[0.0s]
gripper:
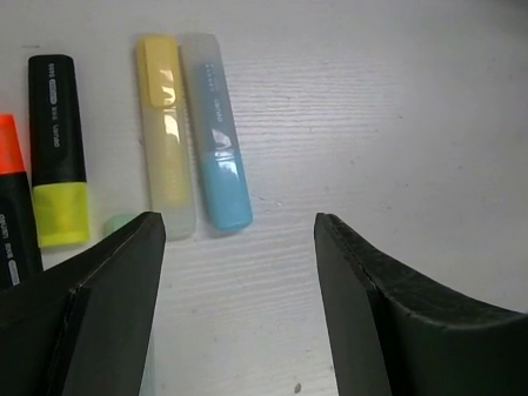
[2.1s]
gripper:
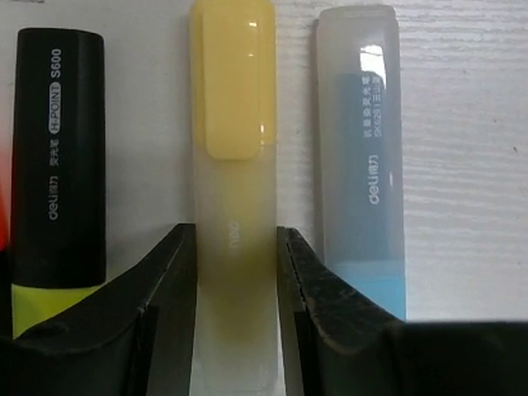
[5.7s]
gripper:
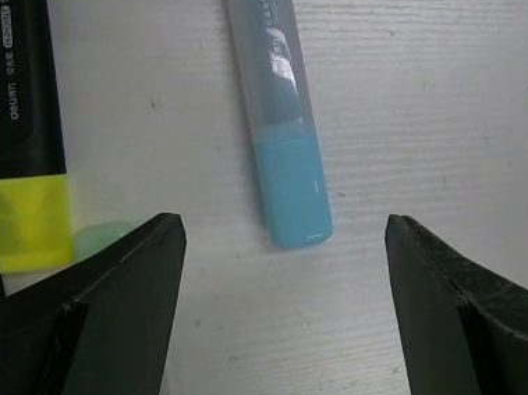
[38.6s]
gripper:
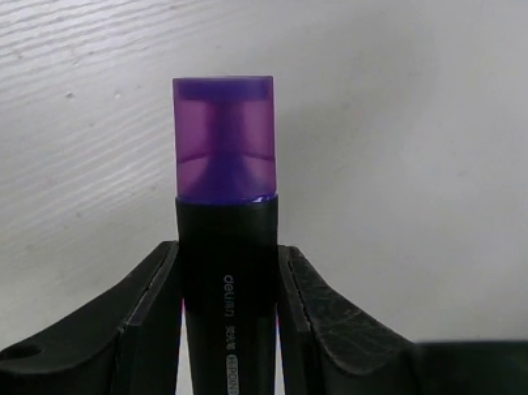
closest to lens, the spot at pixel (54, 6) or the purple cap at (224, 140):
purple cap at (224, 140)
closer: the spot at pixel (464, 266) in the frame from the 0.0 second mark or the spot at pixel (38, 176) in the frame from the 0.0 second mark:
spot at pixel (38, 176) in the frame from the 0.0 second mark
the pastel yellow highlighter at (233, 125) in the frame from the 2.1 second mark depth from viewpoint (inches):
5
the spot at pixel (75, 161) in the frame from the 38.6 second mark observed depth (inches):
8
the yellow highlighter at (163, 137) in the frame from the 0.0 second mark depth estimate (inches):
10
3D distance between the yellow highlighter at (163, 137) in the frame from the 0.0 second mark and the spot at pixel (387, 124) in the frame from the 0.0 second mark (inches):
6
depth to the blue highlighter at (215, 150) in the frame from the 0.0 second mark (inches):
10
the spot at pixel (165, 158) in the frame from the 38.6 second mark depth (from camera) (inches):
9
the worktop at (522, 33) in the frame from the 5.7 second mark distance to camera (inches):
8
